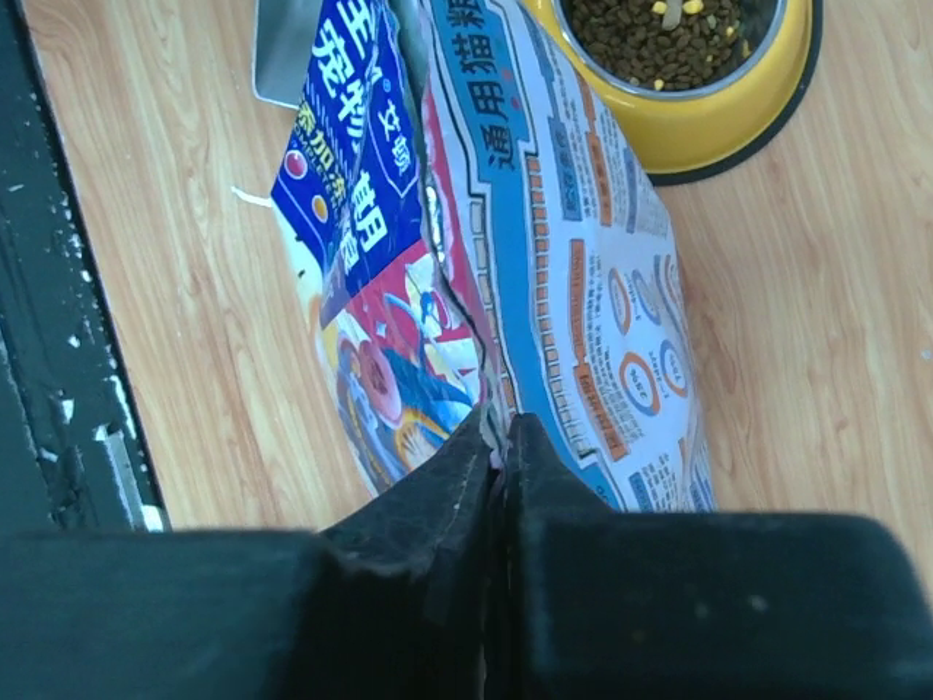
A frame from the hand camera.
lateral correction for the yellow feeder:
Right.
tool tip to the cat food bag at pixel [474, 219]:
0.050 m.
the yellow feeder approach-axis distance ahead of gripper:
0.265 m.
